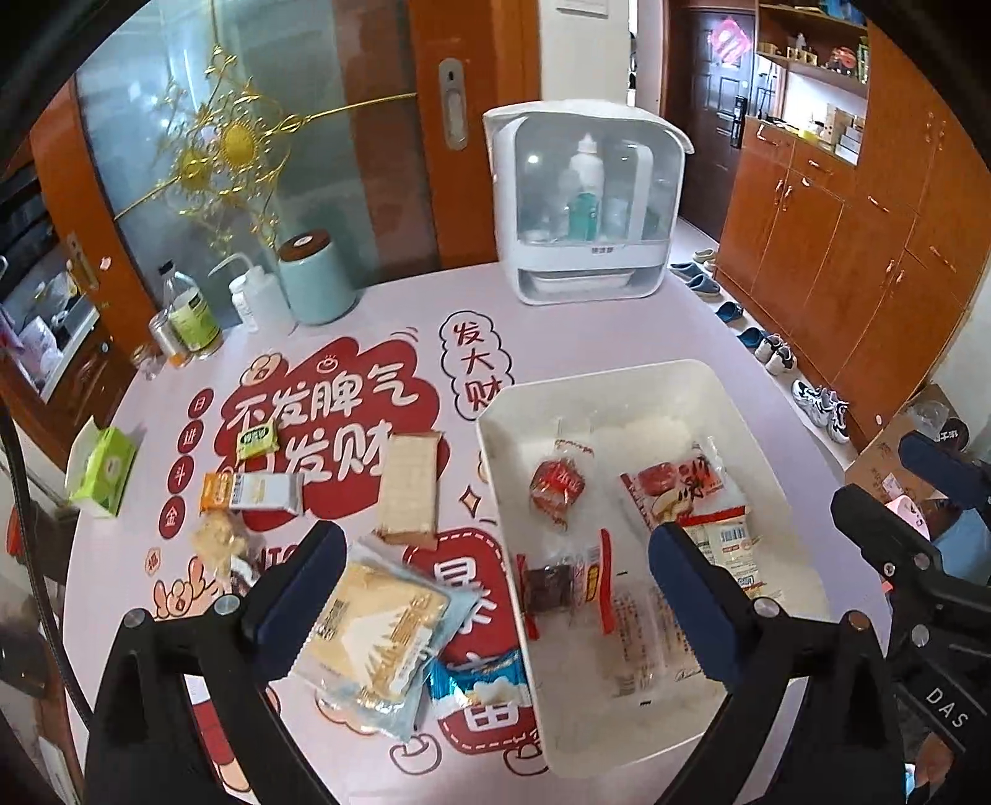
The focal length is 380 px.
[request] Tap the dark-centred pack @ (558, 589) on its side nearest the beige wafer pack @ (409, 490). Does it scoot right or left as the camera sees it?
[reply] right
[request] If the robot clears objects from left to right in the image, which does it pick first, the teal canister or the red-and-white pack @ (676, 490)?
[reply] the teal canister
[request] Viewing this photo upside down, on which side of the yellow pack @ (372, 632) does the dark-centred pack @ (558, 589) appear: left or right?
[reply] left
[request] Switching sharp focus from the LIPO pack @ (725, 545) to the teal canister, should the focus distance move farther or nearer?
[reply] farther
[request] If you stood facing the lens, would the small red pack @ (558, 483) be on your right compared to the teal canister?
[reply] no
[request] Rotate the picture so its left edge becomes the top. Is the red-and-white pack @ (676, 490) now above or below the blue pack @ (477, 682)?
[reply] below
